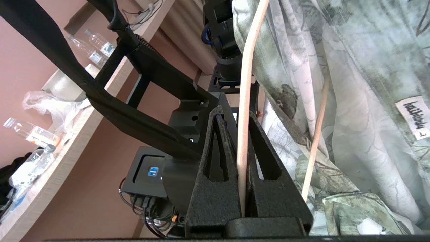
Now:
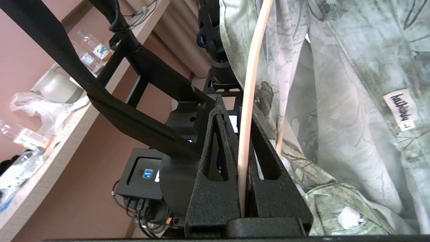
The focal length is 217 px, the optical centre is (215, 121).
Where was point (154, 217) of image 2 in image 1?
[160, 215]
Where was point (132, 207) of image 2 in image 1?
[139, 205]
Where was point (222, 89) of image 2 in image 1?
[227, 86]
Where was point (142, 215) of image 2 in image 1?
[148, 213]
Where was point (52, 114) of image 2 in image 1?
[62, 112]
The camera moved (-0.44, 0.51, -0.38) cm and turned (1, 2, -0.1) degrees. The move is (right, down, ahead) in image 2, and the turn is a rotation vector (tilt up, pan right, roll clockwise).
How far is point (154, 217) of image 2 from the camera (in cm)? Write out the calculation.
Same point in image 1: (160, 215)
Lens distortion: small
Without the rotation = (160, 215) rotated by (-1, -2, 0.1) degrees = (151, 220)
Disparity in x = 151 - 154 = -3 px, too small to triangulate
Estimated depth ≈ 49.4 cm
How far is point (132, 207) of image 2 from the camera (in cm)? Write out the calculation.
Same point in image 1: (139, 205)
Lens distortion: small
Without the rotation = (139, 205) rotated by (-1, -2, 0.1) degrees = (130, 210)
Disparity in y = 210 - 207 = 3 px, too small to triangulate
Estimated depth ≈ 49.0 cm
